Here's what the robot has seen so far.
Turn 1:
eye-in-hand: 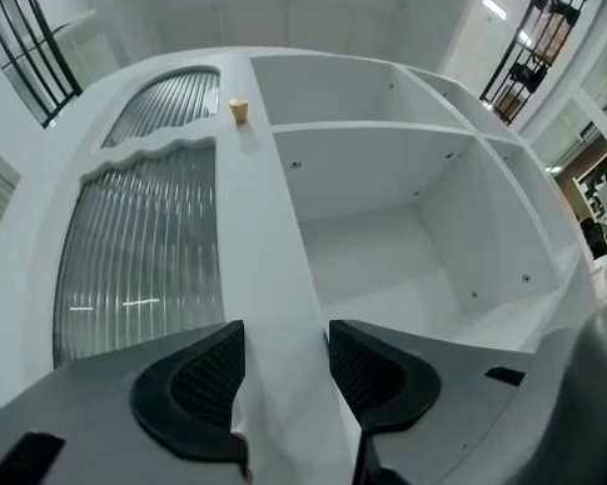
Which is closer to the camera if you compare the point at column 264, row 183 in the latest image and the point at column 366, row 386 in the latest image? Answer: point at column 366, row 386 in the latest image
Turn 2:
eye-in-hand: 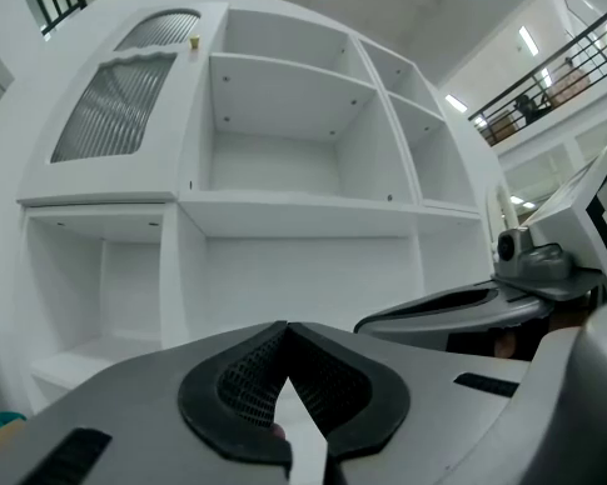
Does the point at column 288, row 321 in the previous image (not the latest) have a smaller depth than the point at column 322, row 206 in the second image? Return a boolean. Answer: True
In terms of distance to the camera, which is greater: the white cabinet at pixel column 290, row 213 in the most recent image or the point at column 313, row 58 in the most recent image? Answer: point at column 313, row 58 in the most recent image
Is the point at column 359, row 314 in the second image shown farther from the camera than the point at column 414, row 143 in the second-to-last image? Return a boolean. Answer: True
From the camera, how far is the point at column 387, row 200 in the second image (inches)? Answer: 15.7
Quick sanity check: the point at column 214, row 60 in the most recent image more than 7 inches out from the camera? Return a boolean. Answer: True
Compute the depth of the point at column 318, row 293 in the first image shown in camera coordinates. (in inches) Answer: 14.2
